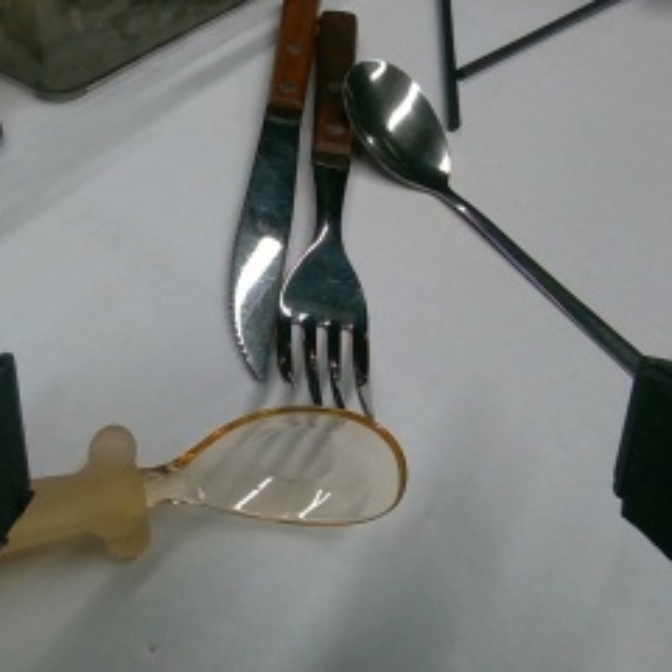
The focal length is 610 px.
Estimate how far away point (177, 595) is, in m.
0.118
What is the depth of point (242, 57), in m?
0.243
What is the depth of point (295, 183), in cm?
18.9
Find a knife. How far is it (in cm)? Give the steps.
Location: (264, 228)
Edge pixels: (249, 184), (293, 191)
Apparent size = √((293 - 249)² + (191 - 184)²) = 45 px
Real size ≈ 1.4 cm
Distance = focal length · real size / apparent size = 610 · 1.4 / 45 = 19.0 cm
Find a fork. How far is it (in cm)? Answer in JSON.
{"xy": [320, 301], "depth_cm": 16.4}
